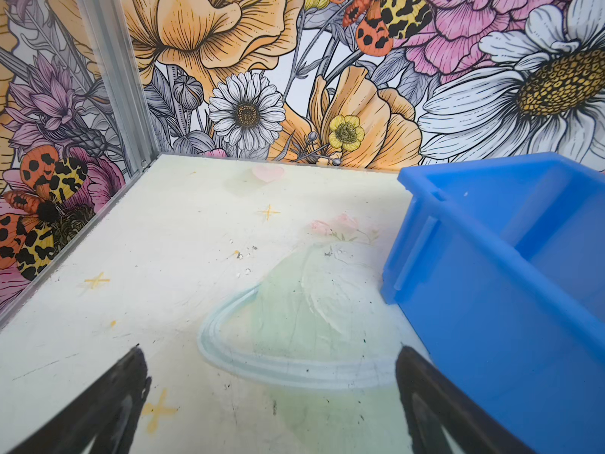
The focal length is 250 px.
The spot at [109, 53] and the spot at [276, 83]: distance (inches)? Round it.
Around 10 in.
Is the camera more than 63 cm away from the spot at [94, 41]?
No.
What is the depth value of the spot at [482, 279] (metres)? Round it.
Around 0.16 m.
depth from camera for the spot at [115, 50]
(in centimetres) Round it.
33 cm.
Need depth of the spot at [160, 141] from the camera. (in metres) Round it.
I'd estimate 0.44 m.
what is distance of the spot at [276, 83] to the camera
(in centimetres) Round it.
Close to 38 cm.
